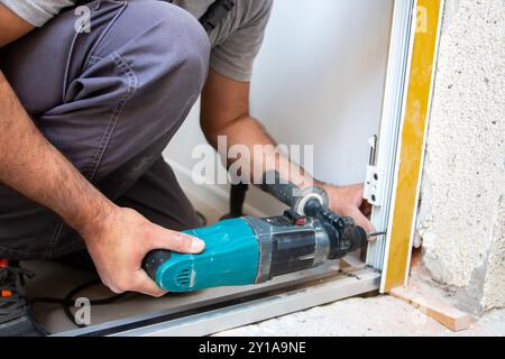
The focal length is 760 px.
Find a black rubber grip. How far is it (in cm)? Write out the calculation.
Pixel: (279, 187)
Edges: (263, 175), (295, 201)
Span in pixels = √((295 - 263)² + (201 - 175)²) = 41 px
Actual span ≈ 7.2 cm
Depth = focal length × actual span / span in pixels = 760 × 7.2 / 41 = 133.5 cm
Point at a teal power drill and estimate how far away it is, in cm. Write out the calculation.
Pixel: (259, 246)
Edges: (149, 275), (351, 219)
Span in pixels = √((351 - 149)² + (275 - 219)²) = 210 px
Actual span ≈ 30.3 cm
Depth = focal length × actual span / span in pixels = 760 × 30.3 / 210 = 109.7 cm
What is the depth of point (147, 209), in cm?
144.7
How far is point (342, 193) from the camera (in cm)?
136.5
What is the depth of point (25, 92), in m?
1.103
